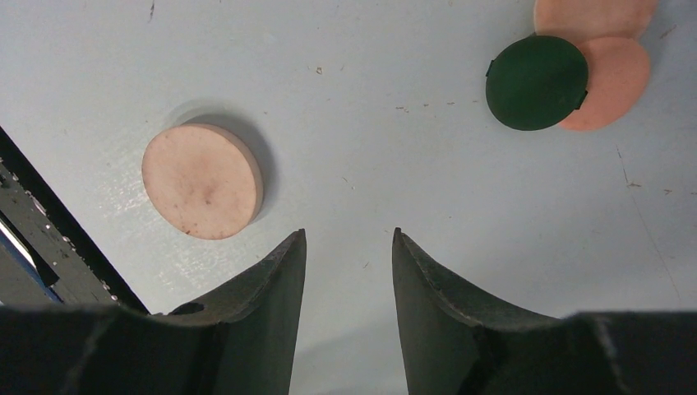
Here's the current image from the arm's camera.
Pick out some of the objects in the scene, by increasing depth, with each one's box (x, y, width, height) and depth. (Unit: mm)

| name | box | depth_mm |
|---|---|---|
| beige round disc | [559, 38, 91, 93] | 188 |
| dark green round lid | [486, 36, 103, 95] | 195 |
| beige round disc | [142, 124, 121, 115] | 252 |

